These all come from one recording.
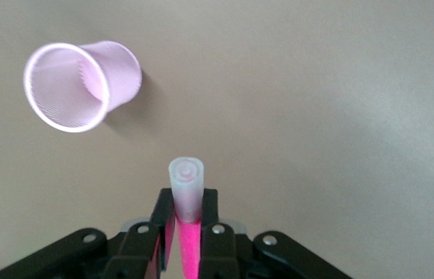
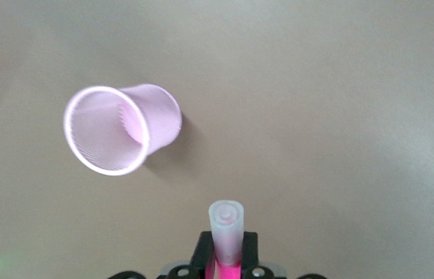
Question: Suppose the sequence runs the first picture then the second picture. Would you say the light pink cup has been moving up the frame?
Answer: No

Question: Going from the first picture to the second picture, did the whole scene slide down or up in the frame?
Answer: Down

